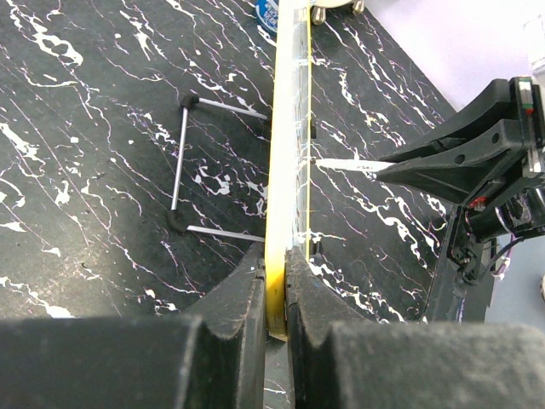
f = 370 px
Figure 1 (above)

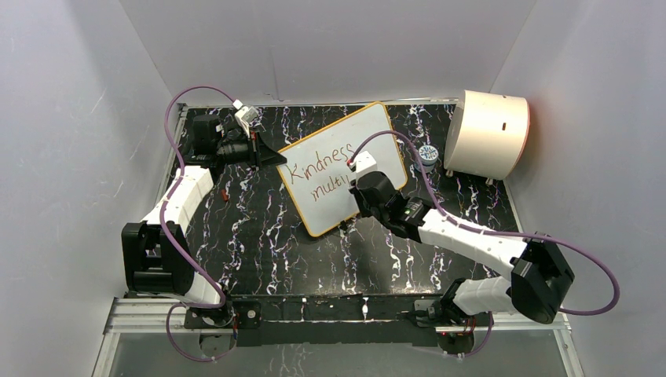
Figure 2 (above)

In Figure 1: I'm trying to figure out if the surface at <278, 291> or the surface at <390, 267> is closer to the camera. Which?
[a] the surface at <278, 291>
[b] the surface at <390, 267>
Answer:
a
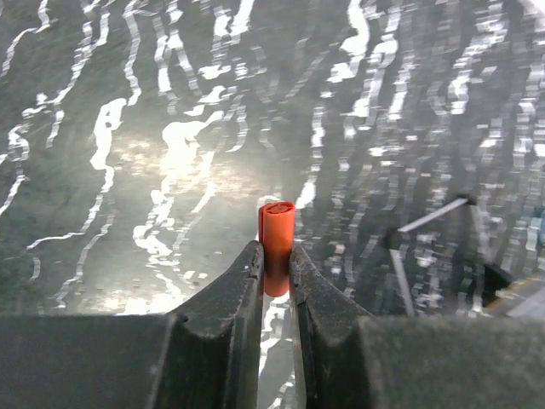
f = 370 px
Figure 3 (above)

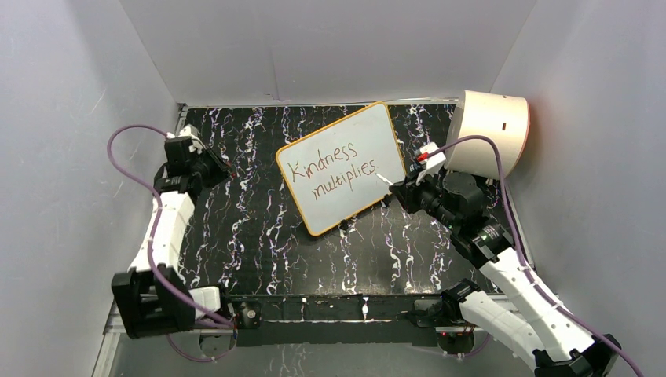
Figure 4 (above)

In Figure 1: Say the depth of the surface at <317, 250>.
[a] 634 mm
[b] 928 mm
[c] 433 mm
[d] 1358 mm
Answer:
c
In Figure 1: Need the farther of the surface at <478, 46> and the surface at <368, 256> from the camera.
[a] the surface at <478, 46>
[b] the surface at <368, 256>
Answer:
a
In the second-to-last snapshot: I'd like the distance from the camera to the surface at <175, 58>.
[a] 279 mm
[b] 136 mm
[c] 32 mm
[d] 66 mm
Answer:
a
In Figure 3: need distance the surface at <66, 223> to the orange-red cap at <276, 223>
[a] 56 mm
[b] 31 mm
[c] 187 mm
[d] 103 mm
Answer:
c
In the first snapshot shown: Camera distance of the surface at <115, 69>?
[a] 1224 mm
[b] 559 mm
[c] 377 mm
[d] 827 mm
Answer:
c
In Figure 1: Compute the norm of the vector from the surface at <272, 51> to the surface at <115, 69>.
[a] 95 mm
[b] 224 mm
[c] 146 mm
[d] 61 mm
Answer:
b
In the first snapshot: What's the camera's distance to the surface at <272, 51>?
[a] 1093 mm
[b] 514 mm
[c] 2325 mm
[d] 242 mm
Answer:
b
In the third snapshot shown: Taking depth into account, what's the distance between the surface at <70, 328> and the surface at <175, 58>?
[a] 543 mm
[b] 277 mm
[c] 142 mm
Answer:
b
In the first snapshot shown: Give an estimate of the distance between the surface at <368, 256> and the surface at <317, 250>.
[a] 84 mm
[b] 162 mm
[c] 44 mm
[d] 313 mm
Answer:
a
